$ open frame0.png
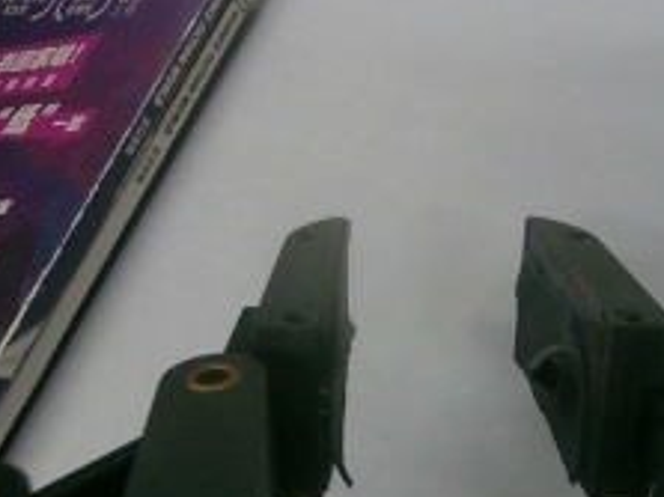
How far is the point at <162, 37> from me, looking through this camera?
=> 7.5 in
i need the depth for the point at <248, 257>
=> 6.4 in
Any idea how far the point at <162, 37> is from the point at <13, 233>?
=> 2.7 in
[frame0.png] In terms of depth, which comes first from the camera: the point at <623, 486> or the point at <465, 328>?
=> The point at <623, 486>
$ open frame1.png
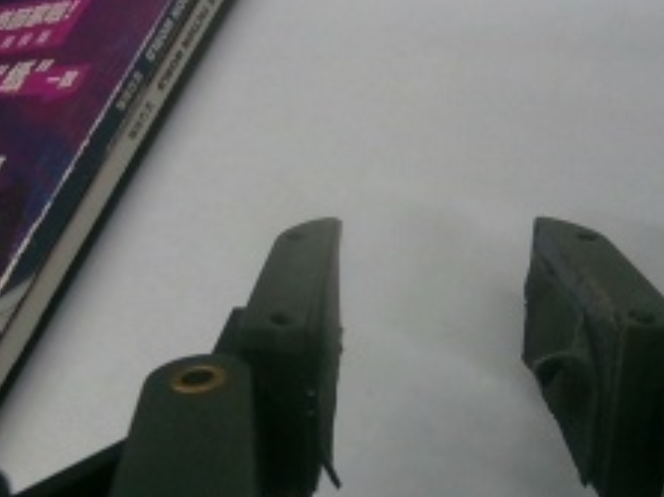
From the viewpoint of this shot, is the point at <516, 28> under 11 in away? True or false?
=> True
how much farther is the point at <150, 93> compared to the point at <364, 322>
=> 2.0 in
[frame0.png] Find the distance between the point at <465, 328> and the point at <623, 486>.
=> 2.2 in
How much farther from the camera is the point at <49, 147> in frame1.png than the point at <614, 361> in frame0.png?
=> 4.3 in
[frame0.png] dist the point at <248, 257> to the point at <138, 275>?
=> 1.3 in
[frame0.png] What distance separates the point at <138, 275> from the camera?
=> 6.9 in
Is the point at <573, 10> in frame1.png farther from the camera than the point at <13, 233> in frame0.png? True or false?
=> False
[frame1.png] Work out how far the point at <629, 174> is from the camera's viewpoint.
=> 4.7 in
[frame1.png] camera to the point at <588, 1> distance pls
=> 5.4 in
